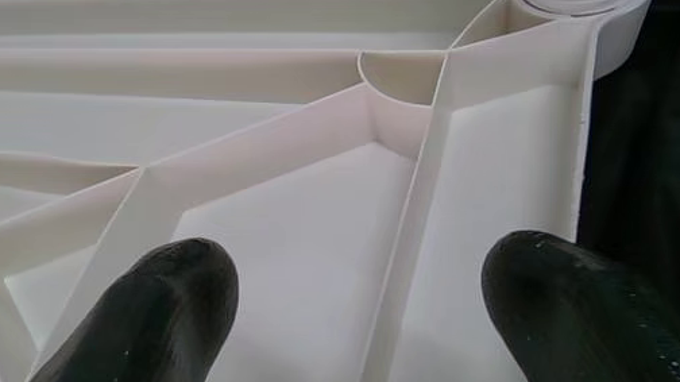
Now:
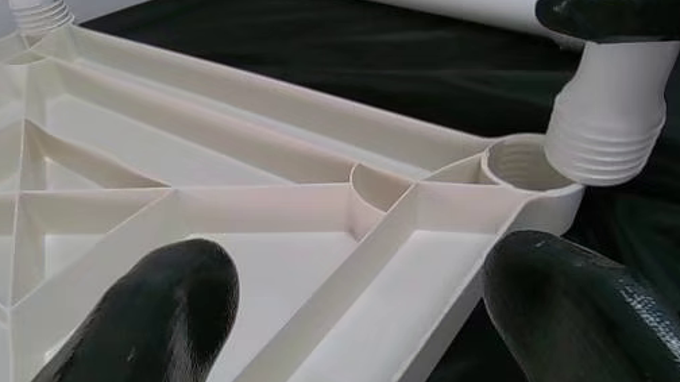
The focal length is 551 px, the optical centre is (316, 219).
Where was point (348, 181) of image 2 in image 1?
[362, 80]
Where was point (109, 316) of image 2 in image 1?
on the gripper
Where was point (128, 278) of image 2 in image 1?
on the gripper
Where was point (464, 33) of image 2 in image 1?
out of view
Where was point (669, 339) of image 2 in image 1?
on the gripper
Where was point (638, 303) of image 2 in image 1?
on the gripper
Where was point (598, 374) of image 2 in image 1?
on the gripper
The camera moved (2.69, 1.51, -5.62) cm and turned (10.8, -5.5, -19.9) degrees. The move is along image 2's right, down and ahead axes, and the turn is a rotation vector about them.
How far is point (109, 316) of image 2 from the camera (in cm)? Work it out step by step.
Match in image 1: it moves with the camera, so can't triangulate
Estimated depth ≈ 6.9 cm
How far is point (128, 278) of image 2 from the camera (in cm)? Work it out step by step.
Match in image 1: it moves with the camera, so can't triangulate
Estimated depth ≈ 8.0 cm
